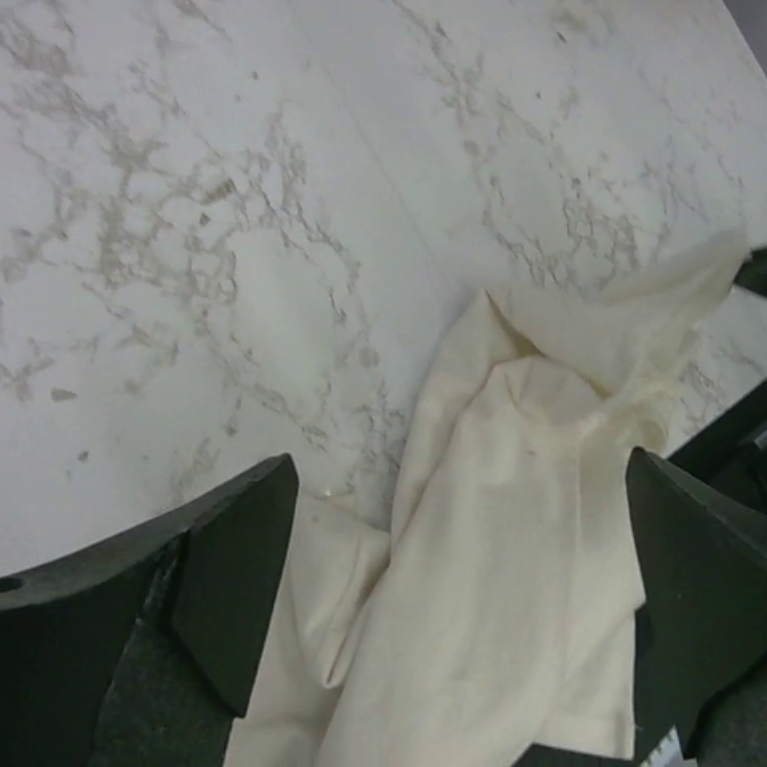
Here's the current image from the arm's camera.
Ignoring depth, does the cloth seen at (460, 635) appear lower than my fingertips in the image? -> Yes.
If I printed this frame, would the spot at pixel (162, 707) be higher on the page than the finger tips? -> No.
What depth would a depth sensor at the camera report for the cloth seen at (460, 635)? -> 0.326 m.
